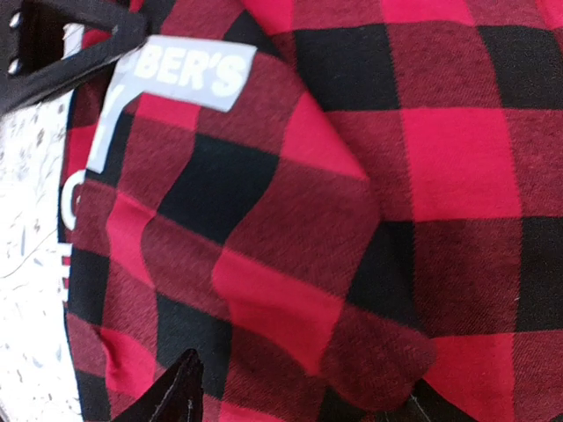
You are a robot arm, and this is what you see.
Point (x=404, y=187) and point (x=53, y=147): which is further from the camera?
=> Point (x=53, y=147)
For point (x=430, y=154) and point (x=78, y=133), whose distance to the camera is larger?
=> Point (x=78, y=133)
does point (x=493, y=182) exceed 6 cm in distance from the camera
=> Yes
